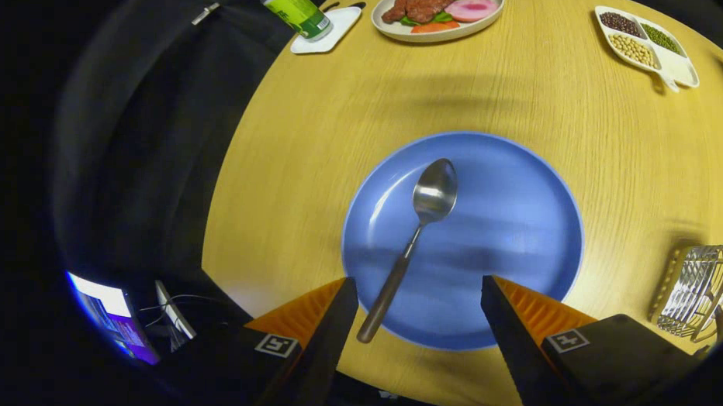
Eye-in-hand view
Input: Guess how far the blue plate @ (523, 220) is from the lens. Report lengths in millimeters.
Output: 177
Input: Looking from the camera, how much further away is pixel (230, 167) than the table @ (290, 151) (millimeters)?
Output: 76
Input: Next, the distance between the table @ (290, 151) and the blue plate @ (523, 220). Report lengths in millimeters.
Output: 294
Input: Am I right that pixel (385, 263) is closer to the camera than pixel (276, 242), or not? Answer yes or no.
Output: Yes
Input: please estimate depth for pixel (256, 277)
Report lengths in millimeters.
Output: 334
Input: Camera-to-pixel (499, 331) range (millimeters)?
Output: 100
